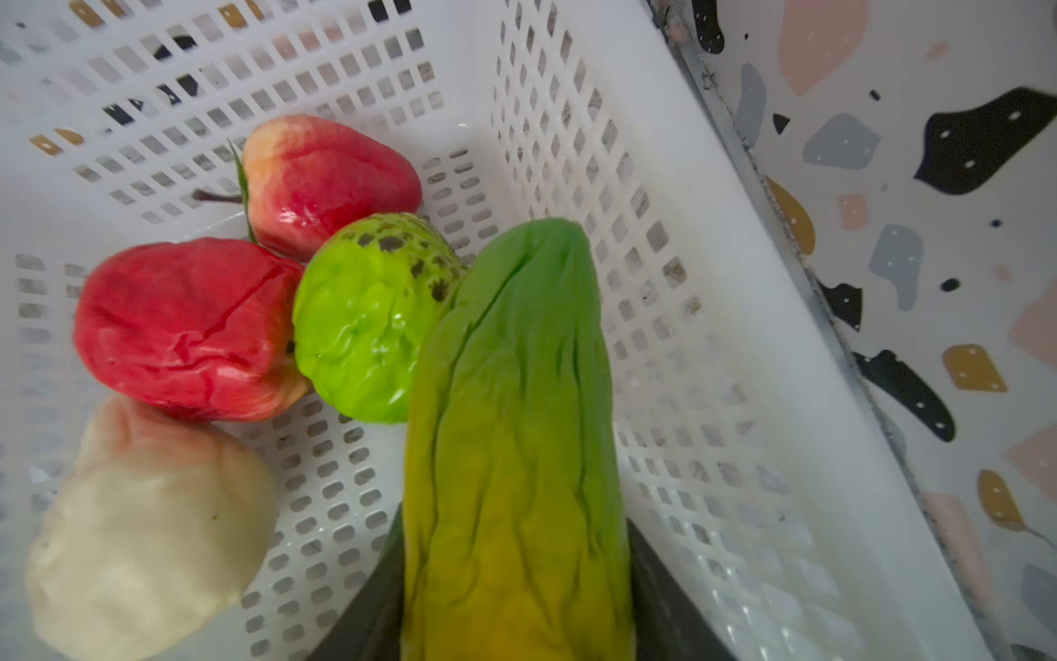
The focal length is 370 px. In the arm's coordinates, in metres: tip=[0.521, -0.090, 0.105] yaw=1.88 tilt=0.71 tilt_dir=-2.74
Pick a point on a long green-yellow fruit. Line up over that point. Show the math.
Long green-yellow fruit: pixel (515, 372)
Going straight down, the gripper lands at: (517, 538)
Offset right in the picture ≈ 0.003 m
Offset up in the picture ≈ 0.036 m
Picture right, in the arm's axes = (cos(yaw), sin(yaw)) = (cos(1.88), sin(1.88)) = (-0.304, 0.953)
Picture up, in the arm's axes = (-sin(yaw), cos(yaw)) = (-0.953, -0.304)
Move = offset right * picture right + offset up * picture up = 0.003 * (-0.304, 0.953) + 0.036 * (-0.953, -0.304) = (-0.035, -0.008) m
New position = tip + move = (0.521, -0.090) + (-0.035, -0.008) = (0.486, -0.098) m
Distance to move = sqrt((-0.035)^2 + (-0.008)^2) = 0.036 m
Lined up before the move (within 0.02 m)? 0.036 >= 0.02, so no
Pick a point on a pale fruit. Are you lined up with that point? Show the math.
Pale fruit: pixel (143, 532)
Going straight down, the gripper lands at: (517, 538)
Offset right in the picture ≈ -0.116 m
Offset up in the picture ≈ -0.004 m
Picture right, in the arm's axes = (cos(yaw), sin(yaw)) = (cos(1.88), sin(1.88)) = (-0.304, 0.953)
Picture up, in the arm's axes = (-sin(yaw), cos(yaw)) = (-0.953, -0.304)
Move = offset right * picture right + offset up * picture up = -0.116 * (-0.304, 0.953) + (-0.004) * (-0.953, -0.304) = (0.039, -0.109) m
New position = tip + move = (0.521, -0.090) + (0.039, -0.109) = (0.560, -0.199) m
Distance to move = sqrt(0.039^2 + (-0.109)^2) = 0.116 m
Lined up (within 0.02 m)? 0.116 >= 0.02, so no
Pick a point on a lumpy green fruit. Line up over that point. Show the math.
Lumpy green fruit: pixel (361, 320)
Going straight down, the gripper lands at: (517, 538)
Offset right in the picture ≈ -0.049 m
Offset up in the picture ≈ 0.056 m
Picture right, in the arm's axes = (cos(yaw), sin(yaw)) = (cos(1.88), sin(1.88)) = (-0.304, 0.953)
Picture up, in the arm's axes = (-sin(yaw), cos(yaw)) = (-0.953, -0.304)
Move = offset right * picture right + offset up * picture up = -0.049 * (-0.304, 0.953) + 0.056 * (-0.953, -0.304) = (-0.038, -0.064) m
New position = tip + move = (0.521, -0.090) + (-0.038, -0.064) = (0.483, -0.154) m
Distance to move = sqrt((-0.038)^2 + (-0.064)^2) = 0.074 m
Lined up before the move (within 0.02 m)? 0.074 >= 0.02, so no
